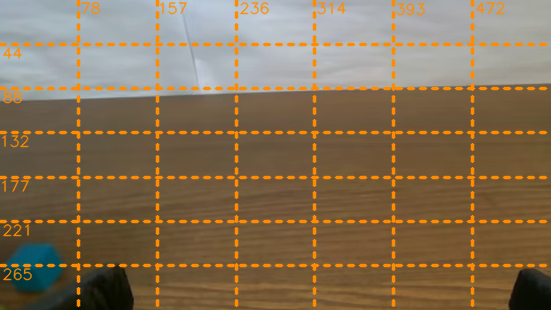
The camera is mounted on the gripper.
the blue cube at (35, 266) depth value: 0.330 metres.
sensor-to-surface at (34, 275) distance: 0.331 metres.
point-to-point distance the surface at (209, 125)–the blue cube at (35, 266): 0.284 metres.
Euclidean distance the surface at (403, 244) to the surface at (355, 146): 0.169 metres.
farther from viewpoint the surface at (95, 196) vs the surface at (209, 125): The surface at (209, 125).
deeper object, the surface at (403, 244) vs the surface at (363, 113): The surface at (363, 113).
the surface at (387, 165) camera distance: 0.432 metres.
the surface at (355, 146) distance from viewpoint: 0.475 metres.
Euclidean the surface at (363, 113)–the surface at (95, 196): 0.345 metres.
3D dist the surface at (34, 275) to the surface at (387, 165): 0.340 metres.
